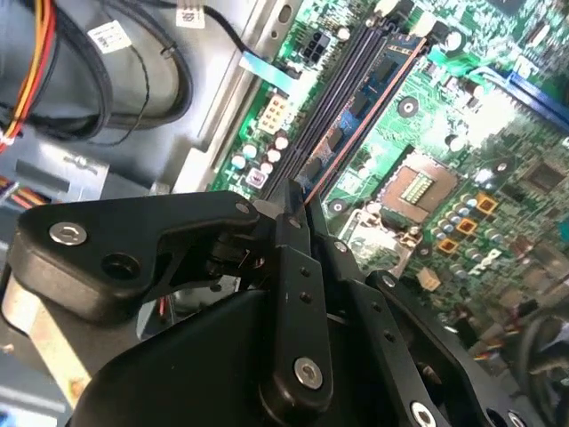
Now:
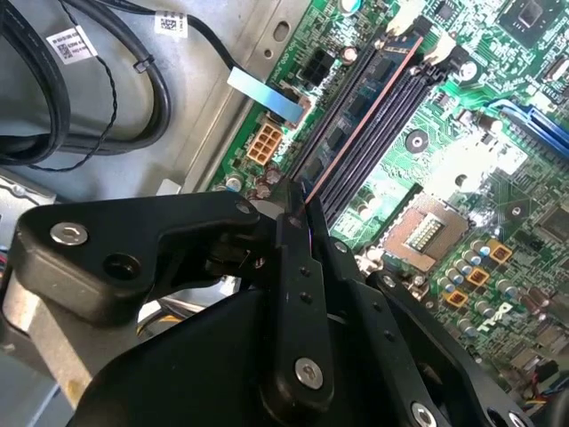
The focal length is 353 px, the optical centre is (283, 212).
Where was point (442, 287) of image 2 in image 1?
[435, 236]
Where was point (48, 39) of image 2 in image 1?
[89, 33]
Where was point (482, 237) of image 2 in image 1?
[471, 191]
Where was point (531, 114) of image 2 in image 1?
[510, 79]
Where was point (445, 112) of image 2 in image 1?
[433, 79]
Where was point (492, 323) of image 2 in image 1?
[483, 267]
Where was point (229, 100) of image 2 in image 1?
[242, 78]
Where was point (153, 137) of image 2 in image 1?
[180, 112]
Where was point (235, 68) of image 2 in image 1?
[245, 52]
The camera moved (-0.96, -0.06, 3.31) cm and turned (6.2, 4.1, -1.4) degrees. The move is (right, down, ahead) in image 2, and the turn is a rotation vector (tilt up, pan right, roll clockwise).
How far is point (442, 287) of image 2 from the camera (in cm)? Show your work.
Match in image 1: (435, 236)
Lens distortion: small
Without the rotation = (435, 236) rotated by (-6.2, -4.1, 1.4) degrees = (407, 277)
Shift in x = 407 − 442 = -35 px
Pixels from centre = 407 − 283 = 124 px
Depth = (focal length × move right − pixels from centre × move ahead) ÷ shift = (353 × (-0.96) − 124 × 3.31) ÷ (-35) = (-338.88 − 410.44) ÷ (-35) = -749.32 ÷ (-35) = 21.4 cm
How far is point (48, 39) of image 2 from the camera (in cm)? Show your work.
Match in image 1: (89, 33)
Lens distortion: small
Without the rotation = (89, 33) rotated by (-6.2, -4.1, 1.4) degrees = (69, 68)
Shift in y = 68 − 39 = 29 px
Pixels from centre = 68 − 212 = -144 px
Depth = (focal length × move down − pixels from centre × move ahead) ÷ shift = (353 × (-0.06) − (-144) × 3.31) ÷ 29 = (-21.18 − (-476.64)) ÷ 29 = 455.46 ÷ 29 = 15.7 cm
